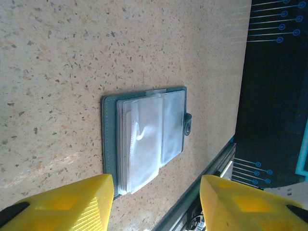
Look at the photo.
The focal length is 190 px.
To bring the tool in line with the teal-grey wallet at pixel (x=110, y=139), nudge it left.
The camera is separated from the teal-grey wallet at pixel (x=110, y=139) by 17 cm.
